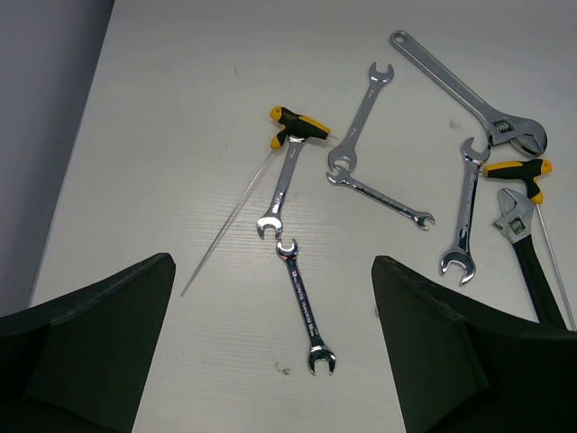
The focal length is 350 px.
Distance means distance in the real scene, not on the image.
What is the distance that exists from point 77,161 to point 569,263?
58.5cm

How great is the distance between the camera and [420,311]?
0.098 meters

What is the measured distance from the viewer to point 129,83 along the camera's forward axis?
466 millimetres

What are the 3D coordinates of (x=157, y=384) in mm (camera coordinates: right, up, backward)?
(-129, -165, -355)

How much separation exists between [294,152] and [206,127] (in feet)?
0.384

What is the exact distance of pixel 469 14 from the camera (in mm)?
490

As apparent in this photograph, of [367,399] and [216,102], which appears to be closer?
[367,399]

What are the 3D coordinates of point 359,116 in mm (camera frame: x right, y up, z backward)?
(94, 132, -442)

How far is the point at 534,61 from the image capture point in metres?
0.464

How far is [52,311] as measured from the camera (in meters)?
0.084

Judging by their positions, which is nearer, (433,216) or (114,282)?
(114,282)

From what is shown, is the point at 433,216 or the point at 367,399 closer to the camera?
the point at 367,399

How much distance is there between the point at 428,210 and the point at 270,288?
0.201 m

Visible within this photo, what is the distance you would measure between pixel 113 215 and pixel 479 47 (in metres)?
0.522

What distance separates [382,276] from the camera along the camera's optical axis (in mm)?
136

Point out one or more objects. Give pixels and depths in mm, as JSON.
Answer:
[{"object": "combo wrench", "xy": [280, 189], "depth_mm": 414}, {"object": "short double-ended wrench", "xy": [306, 308], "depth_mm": 371}]

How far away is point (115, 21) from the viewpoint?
50.0cm

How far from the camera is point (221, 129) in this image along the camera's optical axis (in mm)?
442
